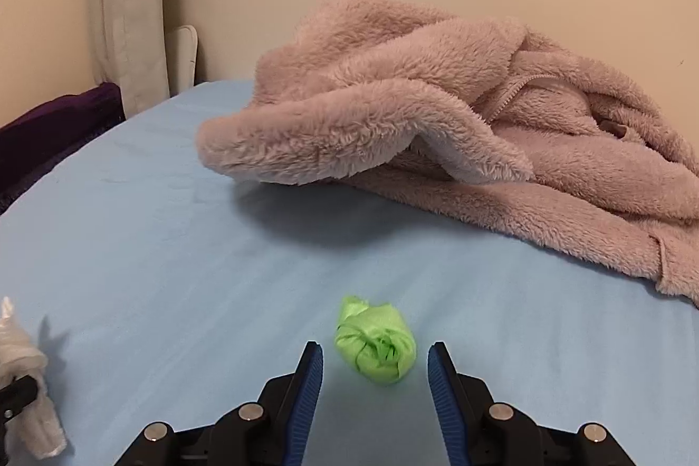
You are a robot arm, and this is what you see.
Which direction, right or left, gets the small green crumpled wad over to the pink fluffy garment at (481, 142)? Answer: right
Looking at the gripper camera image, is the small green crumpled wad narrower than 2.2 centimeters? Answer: Nope
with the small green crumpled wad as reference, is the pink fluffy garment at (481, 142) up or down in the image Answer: up
